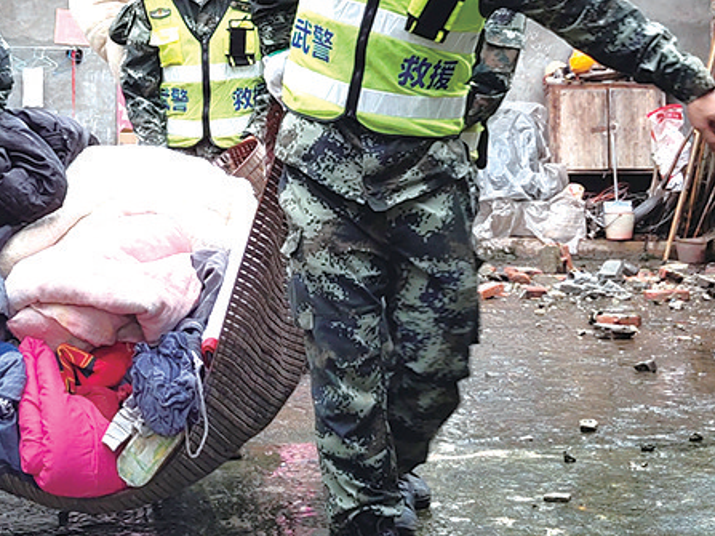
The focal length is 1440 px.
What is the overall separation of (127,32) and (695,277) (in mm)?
6998

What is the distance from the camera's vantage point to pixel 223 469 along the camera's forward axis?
4.94 metres

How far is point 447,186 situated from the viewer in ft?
12.1

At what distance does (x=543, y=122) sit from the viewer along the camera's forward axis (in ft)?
53.1

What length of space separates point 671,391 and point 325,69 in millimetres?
3569

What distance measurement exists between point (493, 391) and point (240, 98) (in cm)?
174

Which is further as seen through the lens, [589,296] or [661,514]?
[589,296]

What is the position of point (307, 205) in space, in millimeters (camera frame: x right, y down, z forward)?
(-128, -160, 3667)

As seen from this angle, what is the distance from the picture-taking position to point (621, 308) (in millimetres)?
10252

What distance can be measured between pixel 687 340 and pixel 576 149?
766cm

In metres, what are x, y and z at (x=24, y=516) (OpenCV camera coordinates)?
(-1.00, 0.74, 4.33)

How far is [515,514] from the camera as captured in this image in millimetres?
4399

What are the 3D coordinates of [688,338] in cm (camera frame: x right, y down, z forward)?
(193, 40, 873)

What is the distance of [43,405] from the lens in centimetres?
367

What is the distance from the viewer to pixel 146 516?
4.34 meters

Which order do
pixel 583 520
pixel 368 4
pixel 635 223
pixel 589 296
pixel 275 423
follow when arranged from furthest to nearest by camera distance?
pixel 635 223 > pixel 589 296 > pixel 275 423 > pixel 583 520 > pixel 368 4

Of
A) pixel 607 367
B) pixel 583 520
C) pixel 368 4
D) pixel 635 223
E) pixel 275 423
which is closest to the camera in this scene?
pixel 368 4

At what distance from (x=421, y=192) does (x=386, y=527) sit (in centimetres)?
82

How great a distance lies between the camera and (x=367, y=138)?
3.61 metres

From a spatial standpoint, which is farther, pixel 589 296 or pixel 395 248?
pixel 589 296

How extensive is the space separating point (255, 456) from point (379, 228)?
1726 mm

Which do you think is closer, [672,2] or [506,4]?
[506,4]

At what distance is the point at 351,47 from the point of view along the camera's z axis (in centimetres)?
361
